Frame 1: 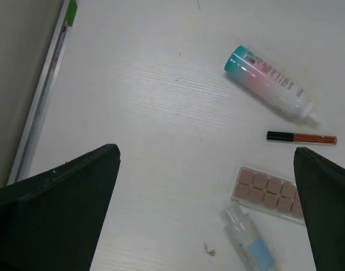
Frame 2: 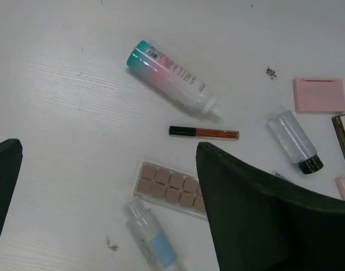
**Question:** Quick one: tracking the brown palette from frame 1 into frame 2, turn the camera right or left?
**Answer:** left

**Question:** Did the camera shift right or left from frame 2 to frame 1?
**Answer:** left

